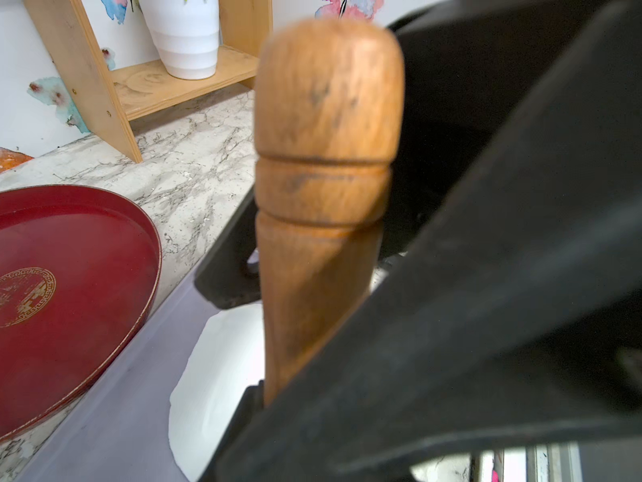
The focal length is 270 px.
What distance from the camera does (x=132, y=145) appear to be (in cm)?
42.0

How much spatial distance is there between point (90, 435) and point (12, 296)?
179mm

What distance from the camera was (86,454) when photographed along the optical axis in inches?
8.11

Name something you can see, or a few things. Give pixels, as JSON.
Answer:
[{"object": "grooved handle", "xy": [323, 167]}]

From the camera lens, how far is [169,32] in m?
0.425

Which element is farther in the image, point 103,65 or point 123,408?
point 103,65

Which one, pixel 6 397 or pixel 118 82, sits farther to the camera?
pixel 118 82

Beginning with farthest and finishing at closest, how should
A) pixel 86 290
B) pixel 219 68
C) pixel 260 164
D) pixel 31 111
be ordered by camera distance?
1. pixel 219 68
2. pixel 31 111
3. pixel 86 290
4. pixel 260 164

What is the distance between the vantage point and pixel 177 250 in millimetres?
346

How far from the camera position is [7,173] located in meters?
0.377

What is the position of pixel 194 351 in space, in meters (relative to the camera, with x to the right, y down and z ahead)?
(-0.132, 0.108, 0.270)

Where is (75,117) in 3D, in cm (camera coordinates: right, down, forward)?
(-43.8, -20.5, 45.3)

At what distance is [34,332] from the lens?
0.826 feet

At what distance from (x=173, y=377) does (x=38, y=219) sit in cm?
28.8

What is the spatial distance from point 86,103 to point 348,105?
0.568 meters

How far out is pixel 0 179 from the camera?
369mm

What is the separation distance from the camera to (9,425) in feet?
0.678

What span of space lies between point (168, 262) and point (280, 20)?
60.3cm
